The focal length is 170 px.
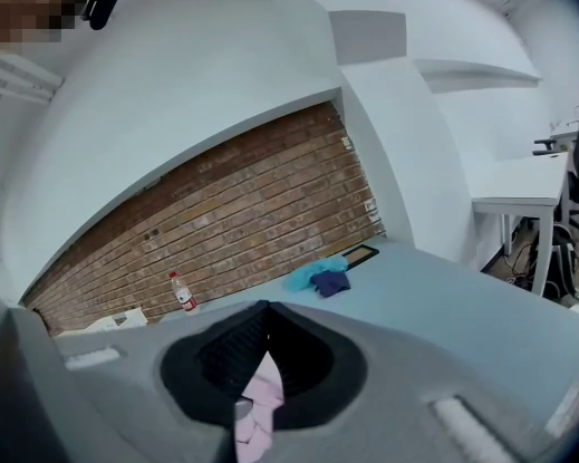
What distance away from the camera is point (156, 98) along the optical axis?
1.549 feet

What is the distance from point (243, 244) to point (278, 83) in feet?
2.318

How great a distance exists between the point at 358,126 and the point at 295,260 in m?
0.644

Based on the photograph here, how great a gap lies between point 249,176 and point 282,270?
1.502ft

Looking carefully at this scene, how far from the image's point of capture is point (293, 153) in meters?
0.705

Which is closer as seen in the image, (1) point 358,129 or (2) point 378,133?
(2) point 378,133

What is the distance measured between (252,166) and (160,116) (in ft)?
1.553

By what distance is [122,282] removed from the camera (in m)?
0.730

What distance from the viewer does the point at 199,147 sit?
1.857ft

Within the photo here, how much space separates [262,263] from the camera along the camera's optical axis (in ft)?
2.541

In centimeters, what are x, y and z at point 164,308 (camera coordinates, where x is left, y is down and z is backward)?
(70.2, 46.3, -77.6)

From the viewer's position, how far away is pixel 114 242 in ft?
2.257

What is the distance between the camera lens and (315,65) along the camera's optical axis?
518mm

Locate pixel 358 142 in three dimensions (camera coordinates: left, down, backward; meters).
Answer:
(-0.313, -0.384, -0.670)

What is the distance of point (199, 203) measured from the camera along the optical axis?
0.705 metres

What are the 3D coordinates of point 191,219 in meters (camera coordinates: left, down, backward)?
(0.463, -0.054, -0.713)

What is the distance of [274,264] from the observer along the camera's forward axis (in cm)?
78.0

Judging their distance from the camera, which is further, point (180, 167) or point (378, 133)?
point (180, 167)

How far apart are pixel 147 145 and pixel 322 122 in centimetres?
79.1

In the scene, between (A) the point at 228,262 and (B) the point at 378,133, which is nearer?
(B) the point at 378,133

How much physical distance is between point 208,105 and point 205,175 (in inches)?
12.11
